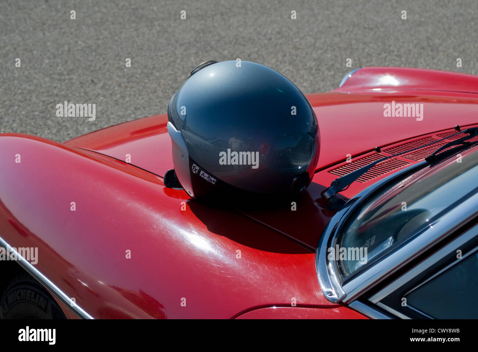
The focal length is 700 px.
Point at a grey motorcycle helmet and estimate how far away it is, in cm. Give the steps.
Pixel: (240, 133)
Opposite edges: (168, 118), (319, 149)
Span in the image = sqrt((319 - 168)^2 + (149 - 118)^2) = 154 px
True span: about 26.0 cm
Distance = focal length * true span / span in the image = 700 * 26.0 / 154 = 118.2 cm
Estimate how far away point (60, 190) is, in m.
1.231
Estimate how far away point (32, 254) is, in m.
1.183
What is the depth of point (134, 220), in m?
1.149
